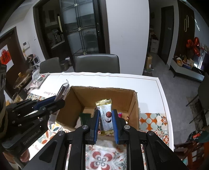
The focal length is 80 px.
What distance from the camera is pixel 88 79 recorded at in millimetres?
550

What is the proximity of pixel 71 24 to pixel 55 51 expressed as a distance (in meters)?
1.061

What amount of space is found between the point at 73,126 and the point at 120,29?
4.023 feet

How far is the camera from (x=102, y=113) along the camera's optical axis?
0.117 meters

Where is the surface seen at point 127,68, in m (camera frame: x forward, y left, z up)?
(1.357, -0.387, 0.391)

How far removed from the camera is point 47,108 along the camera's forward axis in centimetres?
10.2

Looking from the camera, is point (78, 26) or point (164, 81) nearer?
point (78, 26)

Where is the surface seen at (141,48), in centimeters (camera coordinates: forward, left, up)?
(103.9, -56.3, 64.1)

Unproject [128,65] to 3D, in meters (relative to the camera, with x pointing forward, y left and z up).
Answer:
(1.313, -0.401, 0.430)

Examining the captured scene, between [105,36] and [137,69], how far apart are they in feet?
2.583

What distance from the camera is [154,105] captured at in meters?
0.363

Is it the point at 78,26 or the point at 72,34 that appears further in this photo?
the point at 72,34

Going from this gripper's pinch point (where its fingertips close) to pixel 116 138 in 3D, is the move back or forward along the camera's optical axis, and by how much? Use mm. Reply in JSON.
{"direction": "back", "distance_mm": 60}

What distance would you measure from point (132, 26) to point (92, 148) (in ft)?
4.329

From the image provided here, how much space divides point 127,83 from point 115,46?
0.889 meters

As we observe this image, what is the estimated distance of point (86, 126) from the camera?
76 mm

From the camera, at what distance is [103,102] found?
130mm

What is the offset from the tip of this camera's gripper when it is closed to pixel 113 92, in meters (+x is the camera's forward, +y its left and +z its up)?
(0.140, -0.024, 0.028)

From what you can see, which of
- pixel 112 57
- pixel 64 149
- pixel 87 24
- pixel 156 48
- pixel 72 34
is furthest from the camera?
pixel 156 48

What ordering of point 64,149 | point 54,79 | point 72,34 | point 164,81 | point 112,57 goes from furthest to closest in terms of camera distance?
point 164,81, point 72,34, point 54,79, point 112,57, point 64,149

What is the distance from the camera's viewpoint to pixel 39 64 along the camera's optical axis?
1447 mm

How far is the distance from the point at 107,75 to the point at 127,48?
824 mm

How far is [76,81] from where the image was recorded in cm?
55.5

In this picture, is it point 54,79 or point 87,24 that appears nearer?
point 54,79

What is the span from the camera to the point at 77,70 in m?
0.661

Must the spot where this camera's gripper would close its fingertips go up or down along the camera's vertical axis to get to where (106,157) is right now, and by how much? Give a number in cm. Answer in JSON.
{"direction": "down", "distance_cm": 22.3}

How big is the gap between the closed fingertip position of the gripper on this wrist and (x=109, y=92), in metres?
0.145
